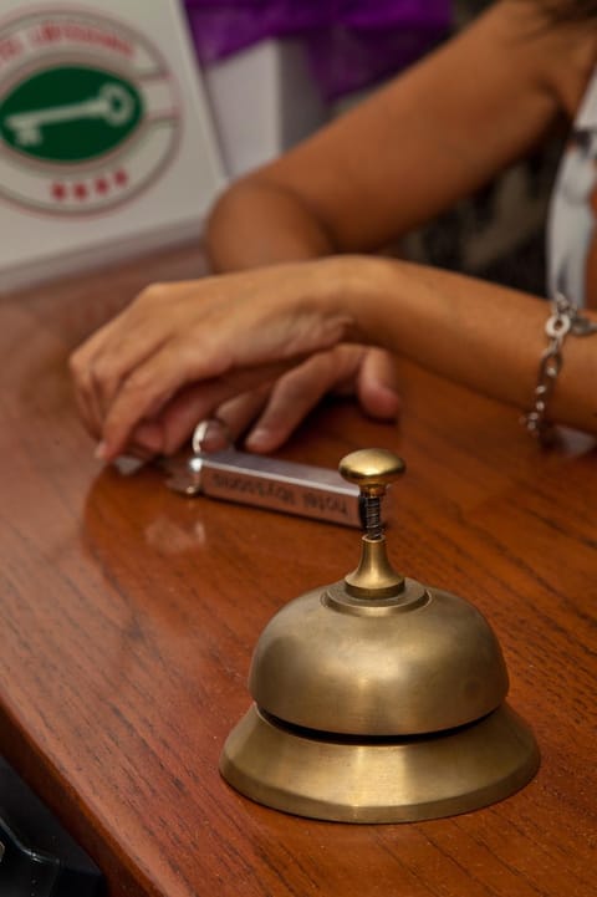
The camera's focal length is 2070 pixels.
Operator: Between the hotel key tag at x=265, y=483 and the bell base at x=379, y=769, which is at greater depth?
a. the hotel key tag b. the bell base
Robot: a. the hotel key tag
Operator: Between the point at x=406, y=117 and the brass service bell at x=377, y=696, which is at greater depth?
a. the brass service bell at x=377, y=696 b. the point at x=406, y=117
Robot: b. the point at x=406, y=117
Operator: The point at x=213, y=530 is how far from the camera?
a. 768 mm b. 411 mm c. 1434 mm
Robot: a. 768 mm
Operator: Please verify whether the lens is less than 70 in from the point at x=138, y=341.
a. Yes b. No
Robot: a. Yes
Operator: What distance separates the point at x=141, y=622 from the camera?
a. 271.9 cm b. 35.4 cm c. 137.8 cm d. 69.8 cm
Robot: d. 69.8 cm
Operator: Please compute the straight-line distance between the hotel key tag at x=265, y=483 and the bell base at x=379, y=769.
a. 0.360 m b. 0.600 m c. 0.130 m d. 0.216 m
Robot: d. 0.216 m
